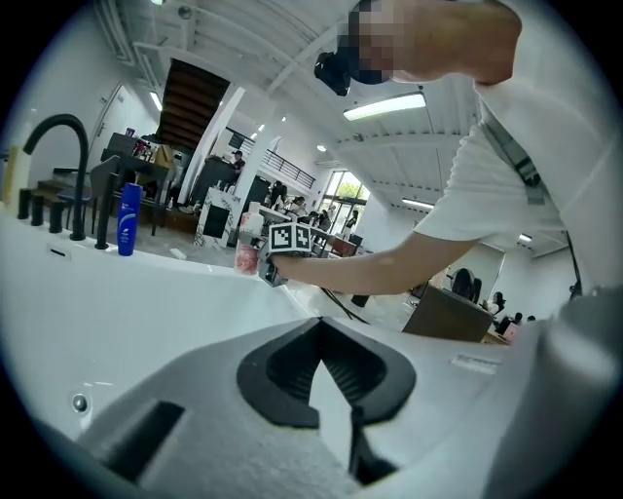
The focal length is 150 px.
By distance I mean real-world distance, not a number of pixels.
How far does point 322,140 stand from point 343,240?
8.547 feet

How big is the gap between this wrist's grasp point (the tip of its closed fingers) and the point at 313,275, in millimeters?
210

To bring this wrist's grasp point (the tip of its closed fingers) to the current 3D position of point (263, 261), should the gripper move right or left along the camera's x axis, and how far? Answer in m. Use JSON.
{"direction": "left", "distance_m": 0.135}

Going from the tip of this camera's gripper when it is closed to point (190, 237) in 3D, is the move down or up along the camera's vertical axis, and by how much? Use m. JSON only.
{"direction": "up", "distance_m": 0.204}

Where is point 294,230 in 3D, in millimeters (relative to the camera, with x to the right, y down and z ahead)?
(-42, -38, 323)

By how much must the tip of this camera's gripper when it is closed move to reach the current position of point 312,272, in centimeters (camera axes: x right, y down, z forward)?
(-0.9, 0.2, 20.9)

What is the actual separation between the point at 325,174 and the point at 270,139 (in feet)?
10.948

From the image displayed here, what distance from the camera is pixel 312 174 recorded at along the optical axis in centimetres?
541.2

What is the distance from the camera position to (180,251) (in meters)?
1.351

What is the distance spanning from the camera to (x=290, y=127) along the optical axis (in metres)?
5.621

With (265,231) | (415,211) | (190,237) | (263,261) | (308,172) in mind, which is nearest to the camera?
(263,261)

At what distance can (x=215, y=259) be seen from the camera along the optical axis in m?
1.623

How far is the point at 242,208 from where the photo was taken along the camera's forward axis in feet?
7.653

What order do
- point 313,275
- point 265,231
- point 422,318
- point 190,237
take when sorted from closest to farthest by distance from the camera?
1. point 313,275
2. point 422,318
3. point 190,237
4. point 265,231

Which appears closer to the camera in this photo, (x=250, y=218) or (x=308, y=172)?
(x=250, y=218)

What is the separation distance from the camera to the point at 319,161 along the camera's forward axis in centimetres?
523.5

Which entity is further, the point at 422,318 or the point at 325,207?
the point at 325,207

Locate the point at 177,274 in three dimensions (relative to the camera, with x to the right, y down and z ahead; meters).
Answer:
(-0.341, 0.068, 0.287)

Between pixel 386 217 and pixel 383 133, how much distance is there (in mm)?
3267

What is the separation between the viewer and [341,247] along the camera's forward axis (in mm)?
4230

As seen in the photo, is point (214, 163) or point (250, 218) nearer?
point (250, 218)

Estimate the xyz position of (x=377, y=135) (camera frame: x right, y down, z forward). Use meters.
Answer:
(1.211, -2.126, 2.271)

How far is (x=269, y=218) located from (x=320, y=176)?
3.655 metres

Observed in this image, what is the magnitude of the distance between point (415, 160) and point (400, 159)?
33.3cm

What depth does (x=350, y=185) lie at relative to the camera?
4.961 meters

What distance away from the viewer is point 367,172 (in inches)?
152.58

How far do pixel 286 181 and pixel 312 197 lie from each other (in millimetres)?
1431
